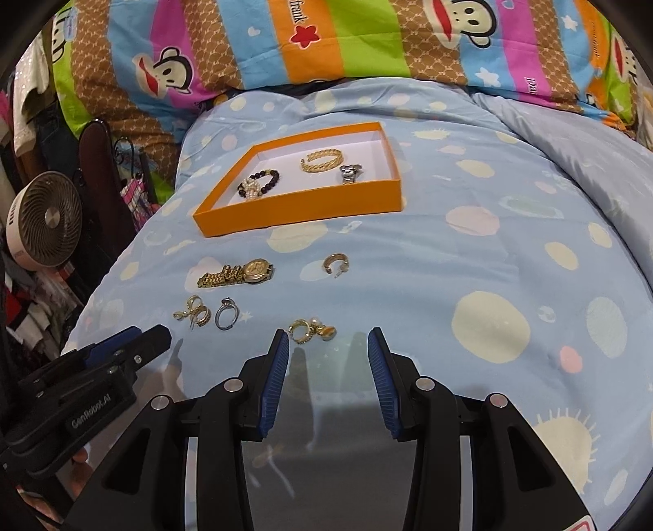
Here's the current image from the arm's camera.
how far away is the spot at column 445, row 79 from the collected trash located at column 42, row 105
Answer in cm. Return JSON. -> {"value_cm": null}
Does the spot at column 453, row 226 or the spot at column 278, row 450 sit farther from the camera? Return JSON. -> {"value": "spot at column 453, row 226"}
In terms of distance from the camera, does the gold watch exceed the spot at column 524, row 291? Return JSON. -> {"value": true}
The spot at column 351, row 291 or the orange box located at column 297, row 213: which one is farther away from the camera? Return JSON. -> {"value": "orange box located at column 297, row 213"}
